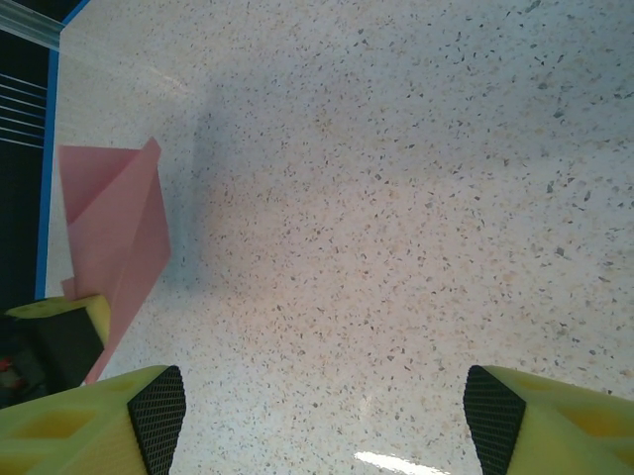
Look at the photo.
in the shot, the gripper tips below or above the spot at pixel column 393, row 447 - above
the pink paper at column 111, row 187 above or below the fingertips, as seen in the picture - above
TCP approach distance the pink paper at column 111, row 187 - 8.7 inches
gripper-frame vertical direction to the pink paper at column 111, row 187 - down
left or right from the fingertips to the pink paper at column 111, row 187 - left
